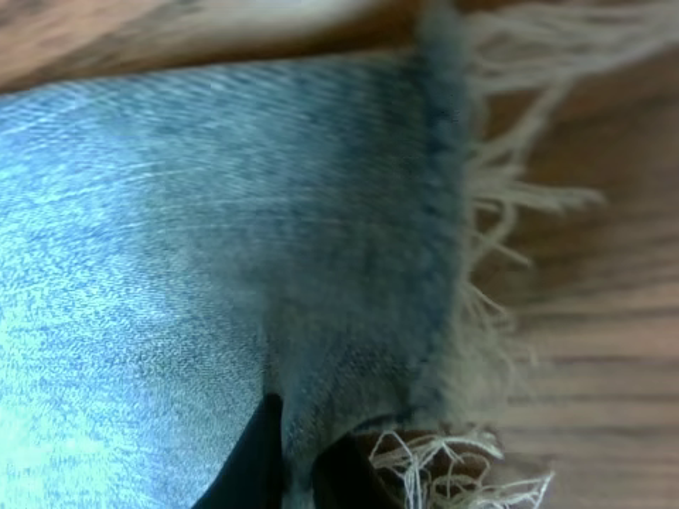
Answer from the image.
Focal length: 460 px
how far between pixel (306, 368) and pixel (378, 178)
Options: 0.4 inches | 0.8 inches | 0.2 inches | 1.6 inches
1.6 inches
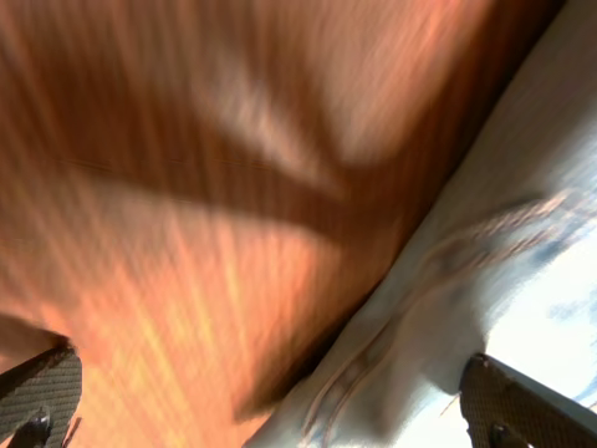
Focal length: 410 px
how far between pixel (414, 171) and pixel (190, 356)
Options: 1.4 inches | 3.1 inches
3.1 inches
